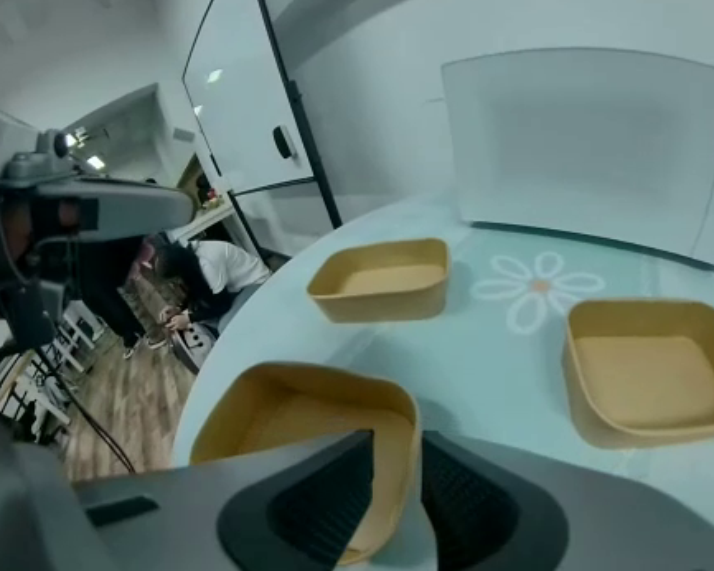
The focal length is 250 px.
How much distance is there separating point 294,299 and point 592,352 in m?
0.376

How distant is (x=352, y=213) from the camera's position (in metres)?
1.344

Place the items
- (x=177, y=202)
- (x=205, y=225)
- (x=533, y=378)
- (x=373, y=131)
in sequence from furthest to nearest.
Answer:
(x=177, y=202) → (x=205, y=225) → (x=373, y=131) → (x=533, y=378)

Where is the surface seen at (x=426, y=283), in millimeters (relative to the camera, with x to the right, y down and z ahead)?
(86, -4, 302)

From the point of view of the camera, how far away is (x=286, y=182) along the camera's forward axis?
101.3cm

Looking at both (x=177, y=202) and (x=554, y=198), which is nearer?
(x=554, y=198)

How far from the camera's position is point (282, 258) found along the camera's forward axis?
2578 mm

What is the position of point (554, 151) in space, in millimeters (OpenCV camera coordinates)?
(240, -180, 239)

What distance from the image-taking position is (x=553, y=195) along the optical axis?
10.67 inches

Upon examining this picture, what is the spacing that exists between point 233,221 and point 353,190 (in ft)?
6.179

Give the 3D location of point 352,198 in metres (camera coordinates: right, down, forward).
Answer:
(-0.031, -0.443, 1.266)

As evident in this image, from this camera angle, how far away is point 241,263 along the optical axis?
1.514 meters

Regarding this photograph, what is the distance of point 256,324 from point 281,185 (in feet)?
2.887

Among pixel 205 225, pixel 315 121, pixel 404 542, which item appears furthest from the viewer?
pixel 205 225

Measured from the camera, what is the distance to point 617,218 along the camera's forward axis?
218 mm

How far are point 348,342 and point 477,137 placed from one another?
12.80 inches

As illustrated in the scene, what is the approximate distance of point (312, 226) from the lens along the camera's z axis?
1.754 meters

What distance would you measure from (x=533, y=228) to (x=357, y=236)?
329 mm

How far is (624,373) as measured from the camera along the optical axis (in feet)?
0.402

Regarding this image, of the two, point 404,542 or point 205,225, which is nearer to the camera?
point 404,542

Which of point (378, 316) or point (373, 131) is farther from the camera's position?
point (373, 131)

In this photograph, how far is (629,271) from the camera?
0.656 feet

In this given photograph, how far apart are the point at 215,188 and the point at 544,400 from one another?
1990 millimetres
